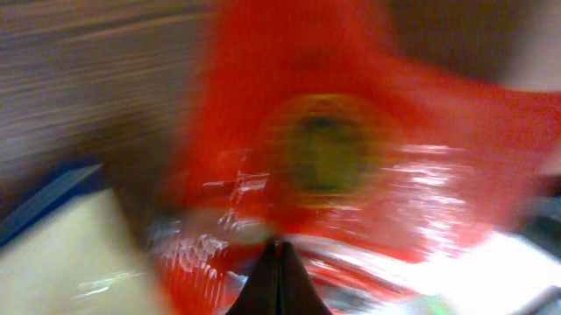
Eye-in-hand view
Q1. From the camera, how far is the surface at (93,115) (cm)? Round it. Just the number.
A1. 6

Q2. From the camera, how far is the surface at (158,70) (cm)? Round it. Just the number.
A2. 7

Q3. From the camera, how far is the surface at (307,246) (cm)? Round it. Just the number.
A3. 11

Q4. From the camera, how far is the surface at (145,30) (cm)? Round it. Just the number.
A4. 6

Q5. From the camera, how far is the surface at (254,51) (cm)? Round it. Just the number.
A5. 7

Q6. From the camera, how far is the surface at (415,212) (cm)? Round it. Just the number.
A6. 13

